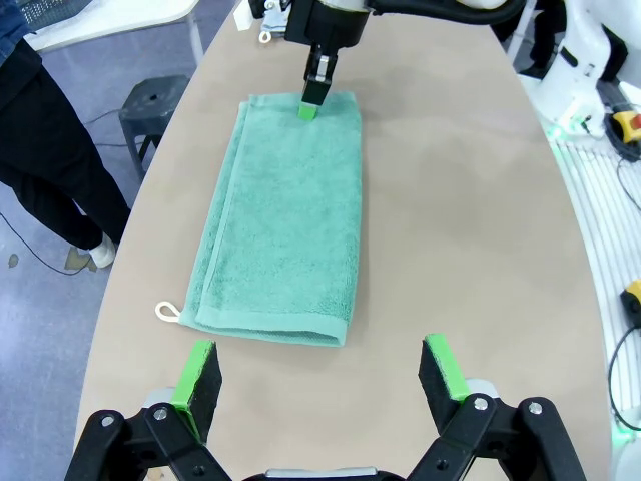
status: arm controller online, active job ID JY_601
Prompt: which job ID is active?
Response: The active job ID is JY_601.

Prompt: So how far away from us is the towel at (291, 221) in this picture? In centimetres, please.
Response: Depth: 41.1 cm.

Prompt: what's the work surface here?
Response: A beige tabletop

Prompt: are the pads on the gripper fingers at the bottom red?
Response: No, they're bright green

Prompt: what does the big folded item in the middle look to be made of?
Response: It looks like soft terry cloth.

